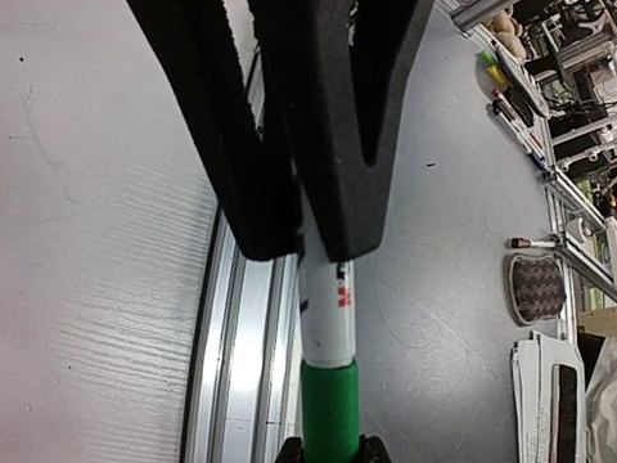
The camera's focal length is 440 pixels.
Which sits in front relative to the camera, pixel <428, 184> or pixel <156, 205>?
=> Pixel <156, 205>.
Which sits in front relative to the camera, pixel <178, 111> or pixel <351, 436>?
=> Pixel <351, 436>.
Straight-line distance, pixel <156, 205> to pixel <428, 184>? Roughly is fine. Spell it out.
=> Twenty-seven centimetres.
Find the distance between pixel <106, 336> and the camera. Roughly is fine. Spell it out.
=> Twenty-three centimetres.
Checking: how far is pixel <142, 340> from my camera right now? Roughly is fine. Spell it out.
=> Twenty-four centimetres.
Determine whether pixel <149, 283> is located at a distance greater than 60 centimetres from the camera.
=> No.
